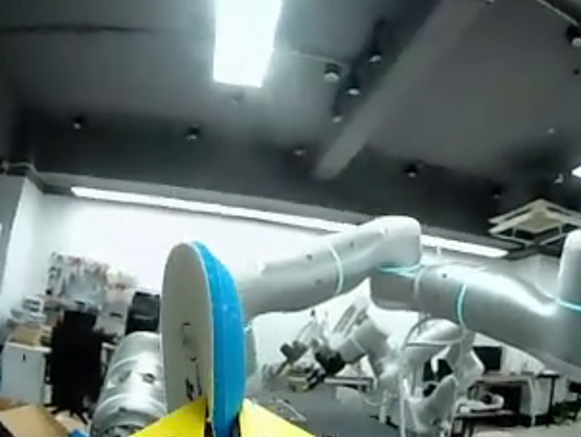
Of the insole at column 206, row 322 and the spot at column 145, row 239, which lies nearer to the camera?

The insole at column 206, row 322.

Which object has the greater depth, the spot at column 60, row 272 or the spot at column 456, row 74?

The spot at column 60, row 272.

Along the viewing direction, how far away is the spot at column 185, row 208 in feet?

16.1 feet.

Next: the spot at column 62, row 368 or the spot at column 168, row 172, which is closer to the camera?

The spot at column 62, row 368.

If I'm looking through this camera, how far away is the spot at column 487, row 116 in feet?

12.3 feet.

